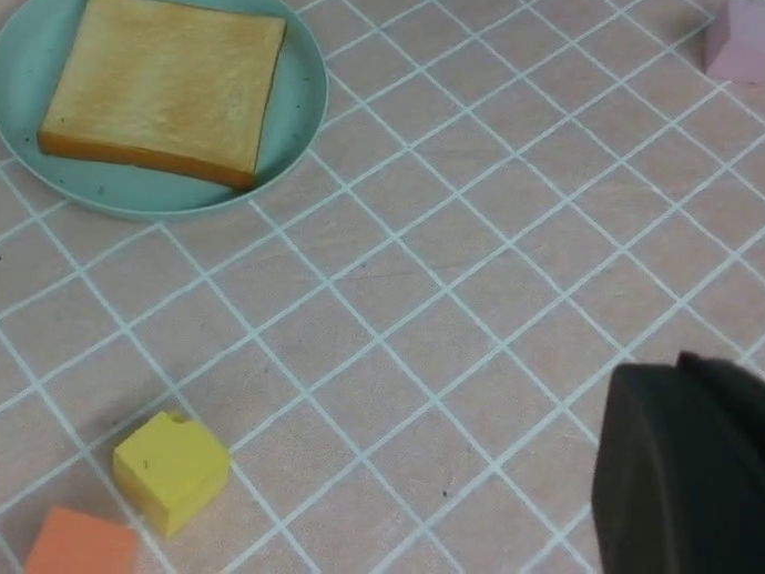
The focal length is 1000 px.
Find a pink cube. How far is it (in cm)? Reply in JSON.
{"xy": [744, 44], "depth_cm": 63.6}
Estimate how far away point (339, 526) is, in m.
0.449
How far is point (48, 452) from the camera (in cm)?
45.5
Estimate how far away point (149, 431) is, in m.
0.425
